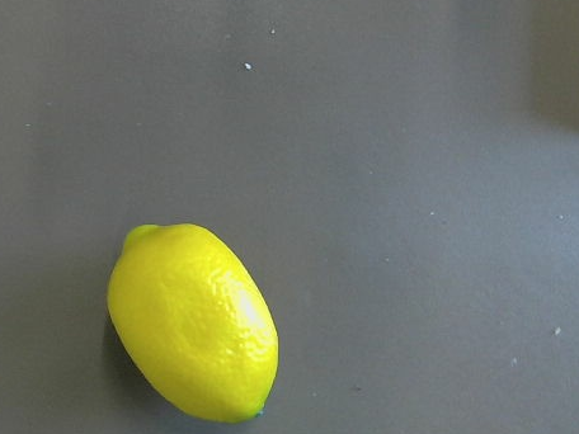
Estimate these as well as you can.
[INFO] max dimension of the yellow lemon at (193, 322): 9 centimeters
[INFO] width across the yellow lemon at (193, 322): 6 centimeters
